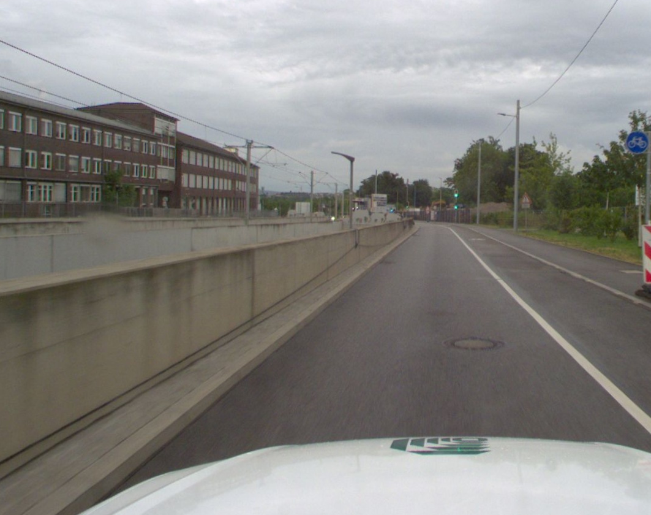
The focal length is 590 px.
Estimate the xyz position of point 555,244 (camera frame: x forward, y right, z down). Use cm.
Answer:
(2396, 986, -49)

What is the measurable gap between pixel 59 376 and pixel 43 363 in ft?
0.77

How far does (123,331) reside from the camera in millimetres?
4754

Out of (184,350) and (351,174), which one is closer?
(184,350)

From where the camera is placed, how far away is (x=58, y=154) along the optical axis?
7867 cm

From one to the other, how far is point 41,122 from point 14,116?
4.37 meters

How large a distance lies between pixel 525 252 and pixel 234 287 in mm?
15778

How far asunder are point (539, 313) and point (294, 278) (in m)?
3.91

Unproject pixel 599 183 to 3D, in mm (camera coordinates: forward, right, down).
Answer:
(31230, 15635, -4058)

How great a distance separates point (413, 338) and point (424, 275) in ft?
22.4

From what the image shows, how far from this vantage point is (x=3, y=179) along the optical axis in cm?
6990

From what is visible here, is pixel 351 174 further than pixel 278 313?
Yes

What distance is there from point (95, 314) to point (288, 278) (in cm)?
518

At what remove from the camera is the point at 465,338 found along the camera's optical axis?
22.8 ft

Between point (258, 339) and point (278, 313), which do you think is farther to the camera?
point (278, 313)

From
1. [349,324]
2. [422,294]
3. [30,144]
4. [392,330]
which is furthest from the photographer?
[30,144]

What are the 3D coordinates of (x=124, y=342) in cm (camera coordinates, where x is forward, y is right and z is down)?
(476, -141, 60)

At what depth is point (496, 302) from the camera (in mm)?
9391

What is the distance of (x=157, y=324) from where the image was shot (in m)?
5.37

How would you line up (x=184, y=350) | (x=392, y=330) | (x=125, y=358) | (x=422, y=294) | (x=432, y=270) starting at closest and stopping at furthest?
(x=125, y=358) → (x=184, y=350) → (x=392, y=330) → (x=422, y=294) → (x=432, y=270)

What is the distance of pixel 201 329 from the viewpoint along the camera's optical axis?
622cm

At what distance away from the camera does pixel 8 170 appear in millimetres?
70563

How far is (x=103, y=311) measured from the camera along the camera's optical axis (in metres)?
4.48
